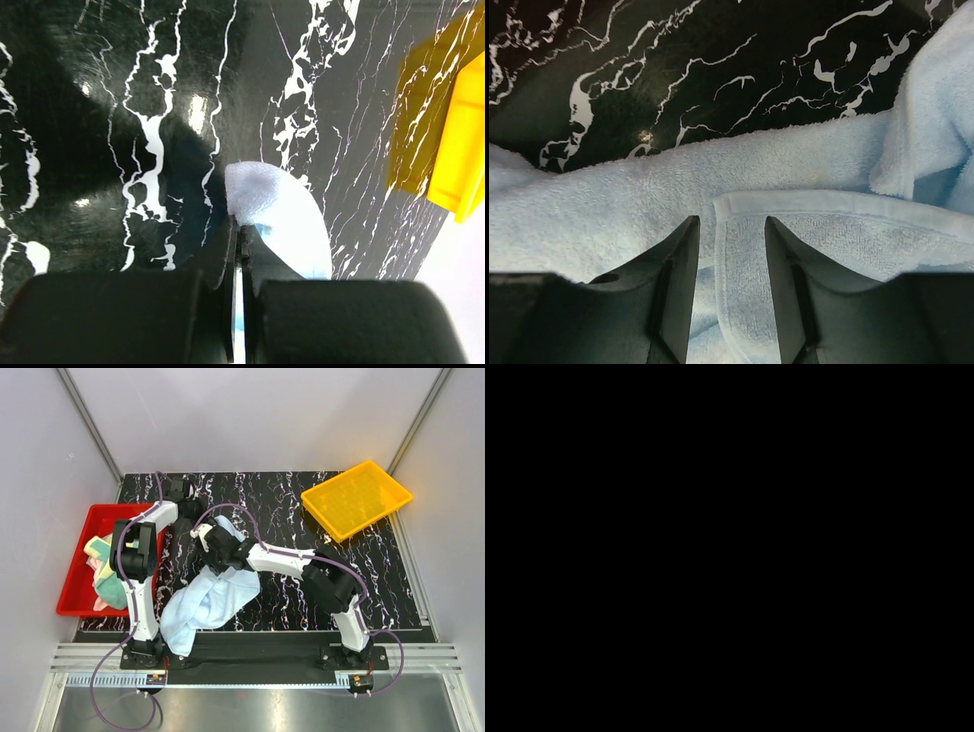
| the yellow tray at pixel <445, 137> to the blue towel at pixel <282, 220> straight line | 360 mm |
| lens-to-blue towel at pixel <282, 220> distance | 160 mm |
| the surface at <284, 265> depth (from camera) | 85 mm |
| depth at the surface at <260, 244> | 103 mm |
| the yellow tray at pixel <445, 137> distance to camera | 399 mm |
